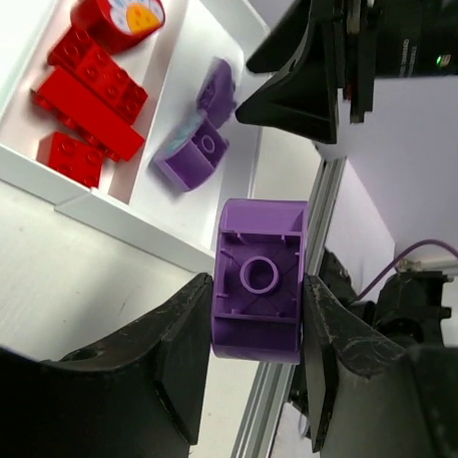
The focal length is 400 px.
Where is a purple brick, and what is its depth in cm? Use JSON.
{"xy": [263, 233], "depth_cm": 14.1}
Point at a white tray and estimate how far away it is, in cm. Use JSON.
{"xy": [166, 54], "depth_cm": 30.5}
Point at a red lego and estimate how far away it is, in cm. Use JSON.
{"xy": [77, 54], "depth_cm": 24.7}
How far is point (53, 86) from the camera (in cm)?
21.9
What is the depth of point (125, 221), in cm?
24.9
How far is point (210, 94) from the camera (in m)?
0.34
